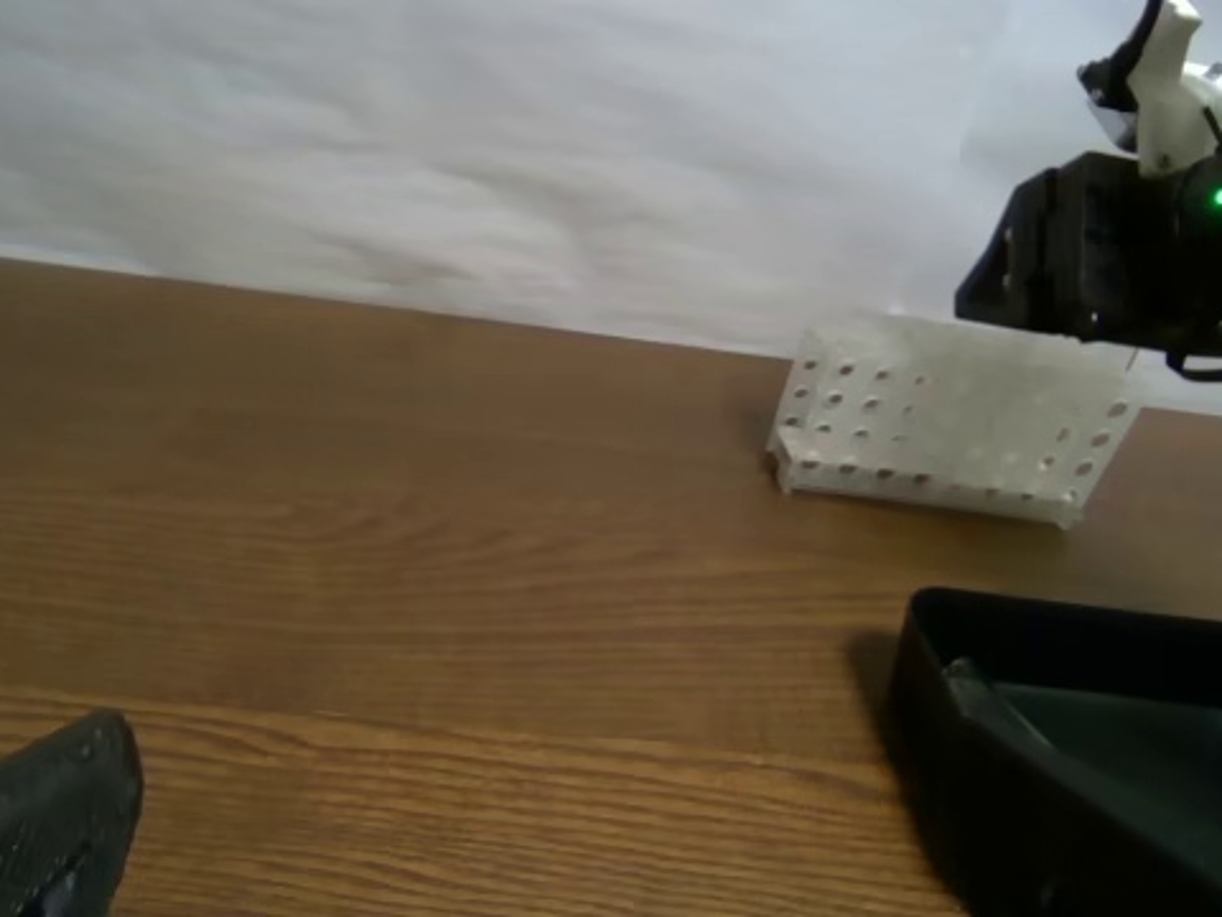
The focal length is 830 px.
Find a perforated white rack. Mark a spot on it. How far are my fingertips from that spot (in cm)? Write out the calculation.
Where the fingertips would meet: pixel (537, 766), depth ≈ 9.6 cm
Perforated white rack: pixel (940, 416), depth ≈ 46.5 cm
Ahead = object depth − fingertip depth = 46.5 − 9.6 = 36.9 cm
Right of the fingertips ≈ 22.9 cm
Down from the fingertips ≈ -6.1 cm
Straight-line distance = √(ahead² + right² + down²) = √(36.9² + 22.9² + (-6.1)²) = 43.9 cm
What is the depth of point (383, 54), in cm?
54.0
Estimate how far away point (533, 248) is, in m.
0.61
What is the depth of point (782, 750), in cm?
32.1
